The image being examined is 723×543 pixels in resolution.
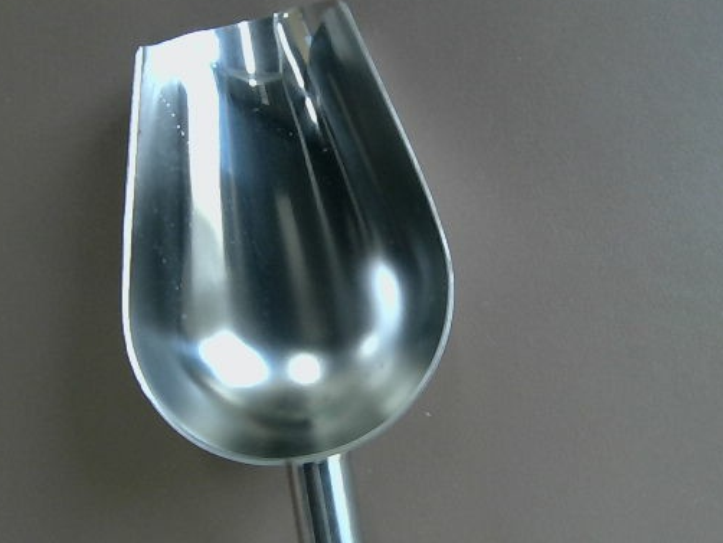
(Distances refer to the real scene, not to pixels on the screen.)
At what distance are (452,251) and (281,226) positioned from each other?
0.06 metres

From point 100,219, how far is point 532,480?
0.17 m

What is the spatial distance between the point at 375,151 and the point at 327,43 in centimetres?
4.0

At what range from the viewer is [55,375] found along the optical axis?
0.24 meters

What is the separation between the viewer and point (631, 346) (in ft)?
0.72

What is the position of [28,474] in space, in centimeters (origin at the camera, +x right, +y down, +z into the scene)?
(-12.1, 7.4, 23.9)

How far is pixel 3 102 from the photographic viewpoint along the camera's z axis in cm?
23.9

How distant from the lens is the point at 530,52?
0.22m

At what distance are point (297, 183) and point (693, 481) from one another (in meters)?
0.16

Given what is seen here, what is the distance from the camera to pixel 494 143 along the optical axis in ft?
0.73

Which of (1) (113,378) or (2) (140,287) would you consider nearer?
(2) (140,287)

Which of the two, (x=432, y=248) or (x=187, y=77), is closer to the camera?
(x=432, y=248)

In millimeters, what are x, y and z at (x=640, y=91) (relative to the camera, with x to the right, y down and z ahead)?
(91, -58, 219)

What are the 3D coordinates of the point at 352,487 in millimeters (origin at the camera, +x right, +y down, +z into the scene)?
(-3, 74, 227)

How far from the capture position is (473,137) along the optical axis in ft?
0.73

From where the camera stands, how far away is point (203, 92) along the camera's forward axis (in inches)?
8.71

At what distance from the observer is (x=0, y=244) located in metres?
0.24

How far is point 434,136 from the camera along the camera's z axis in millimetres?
225

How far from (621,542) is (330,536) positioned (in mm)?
96

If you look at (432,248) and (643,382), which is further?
(643,382)

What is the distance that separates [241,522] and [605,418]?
0.13m
